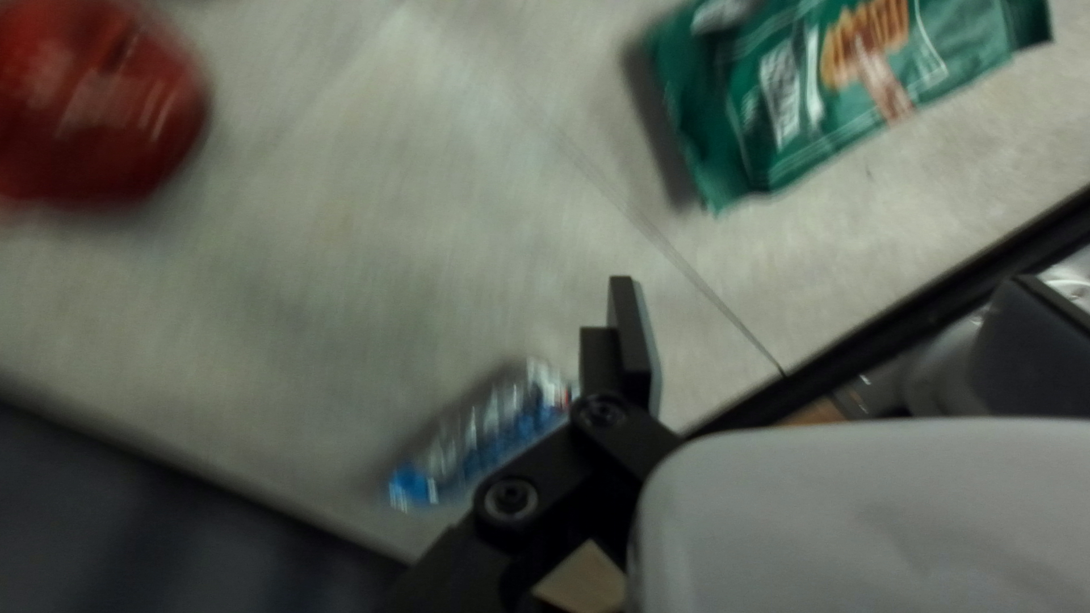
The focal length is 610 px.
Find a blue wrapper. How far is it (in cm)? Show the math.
Pixel: (477, 443)
Opposite edges: (390, 503), (559, 374)
Span in the image = √((559 − 390)² + (503 − 374)²) = 213 px
Real span ≈ 13.1 cm
Depth = focal length × real span / span in the image = 610 × 13.1 / 213 = 37.5 cm
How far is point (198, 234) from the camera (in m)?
0.285
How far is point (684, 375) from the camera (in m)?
0.368
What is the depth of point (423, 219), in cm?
28.7
